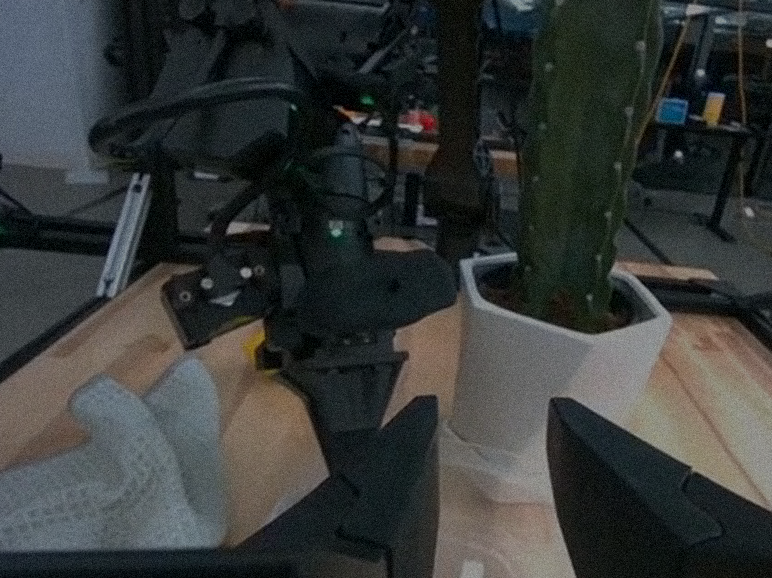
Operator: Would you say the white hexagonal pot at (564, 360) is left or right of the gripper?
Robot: right
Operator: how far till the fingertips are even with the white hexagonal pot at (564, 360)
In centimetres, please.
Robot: 22.8
